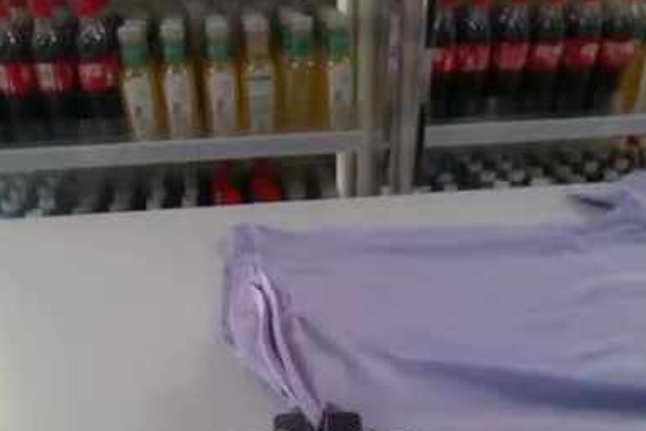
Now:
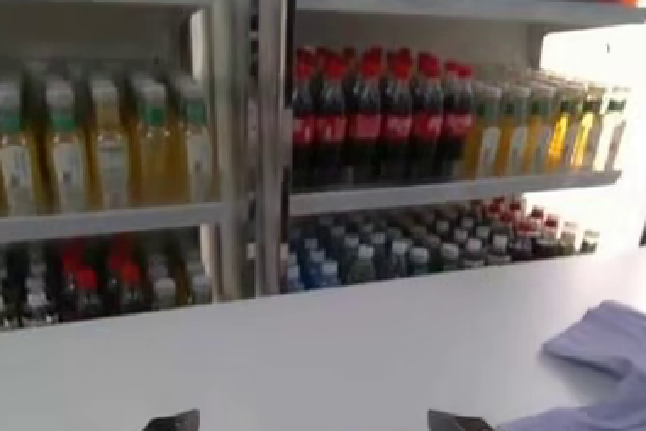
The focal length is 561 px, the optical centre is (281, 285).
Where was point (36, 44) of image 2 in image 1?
out of view
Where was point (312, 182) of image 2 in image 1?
[451, 113]
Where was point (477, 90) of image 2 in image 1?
[644, 13]
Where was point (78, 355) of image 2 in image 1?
[229, 227]
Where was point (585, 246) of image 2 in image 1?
out of view
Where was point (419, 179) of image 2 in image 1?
[567, 111]
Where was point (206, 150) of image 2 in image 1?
[346, 80]
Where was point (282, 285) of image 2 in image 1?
hidden
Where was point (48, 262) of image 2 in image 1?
[200, 186]
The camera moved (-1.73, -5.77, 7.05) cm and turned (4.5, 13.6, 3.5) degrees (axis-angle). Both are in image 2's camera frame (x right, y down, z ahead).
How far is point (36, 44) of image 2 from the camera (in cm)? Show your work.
In image 1: out of view, so can't triangulate
Depth ≈ 111.6 cm
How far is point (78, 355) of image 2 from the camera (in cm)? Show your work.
In image 1: (229, 227)
Lens distortion: small
Without the rotation = (229, 227) rotated by (-4.5, -13.6, -3.5) degrees = (87, 277)
Parallax in y = 277 - 355 = -78 px
Pixels from centre = 277 - 285 = -8 px
Depth = (focal length · move down - pixels from centre · move ahead) / parallax = (561 · (-5.77) - (-8) · 7.05) / (-78) = (-3236.97 - (-56.4)) / (-78) = -3180.57 / (-78) = 40.8 cm
